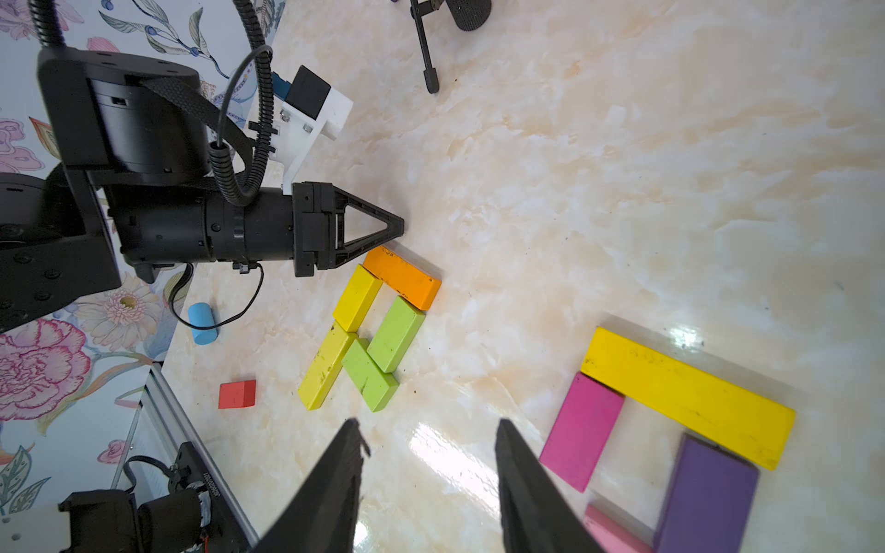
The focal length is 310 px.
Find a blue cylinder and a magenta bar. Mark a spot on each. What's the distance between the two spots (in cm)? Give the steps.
Blue cylinder: at (201, 319), depth ~ 47.5 cm
Magenta bar: at (581, 431), depth ~ 19.3 cm
Offset across the image ~ 44.9 cm
Depth offset = 47.5 - 19.3 = 28.2 cm
Total distance = sqrt(offset across the image**2 + depth offset**2) = sqrt(44.9**2 + 28.2**2) = 53.0 cm
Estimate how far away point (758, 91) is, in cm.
19.4
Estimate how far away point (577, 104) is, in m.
0.253
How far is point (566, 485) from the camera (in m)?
0.205
